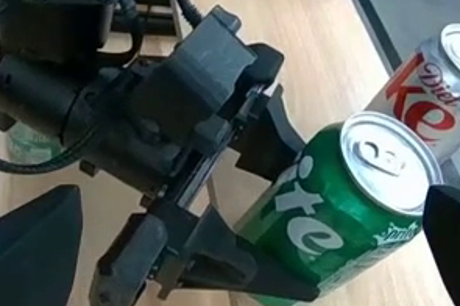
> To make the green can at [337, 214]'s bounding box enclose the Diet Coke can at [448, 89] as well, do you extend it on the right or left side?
right
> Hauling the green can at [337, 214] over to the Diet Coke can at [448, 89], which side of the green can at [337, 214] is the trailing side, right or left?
left
